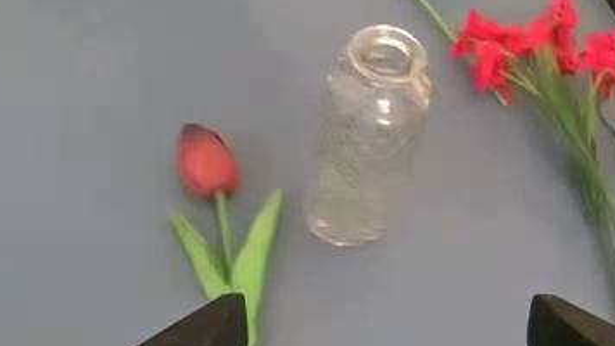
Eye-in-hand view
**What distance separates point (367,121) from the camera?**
Maybe 25.6 cm.

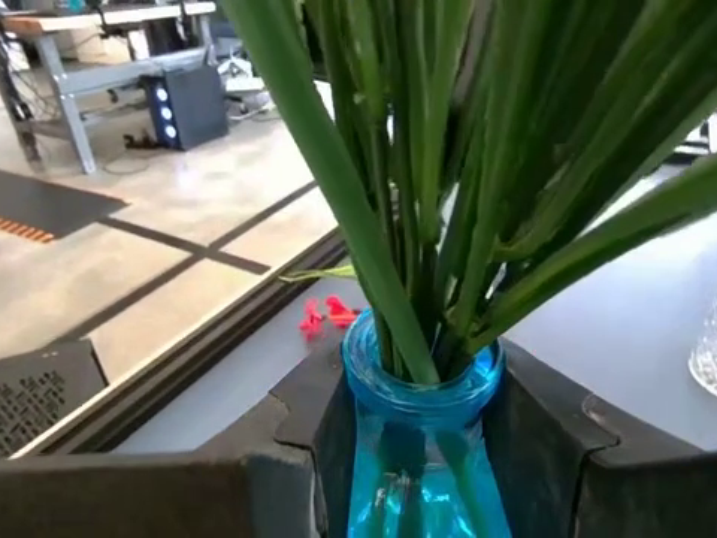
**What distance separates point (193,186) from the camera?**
Maybe 261.9 cm.

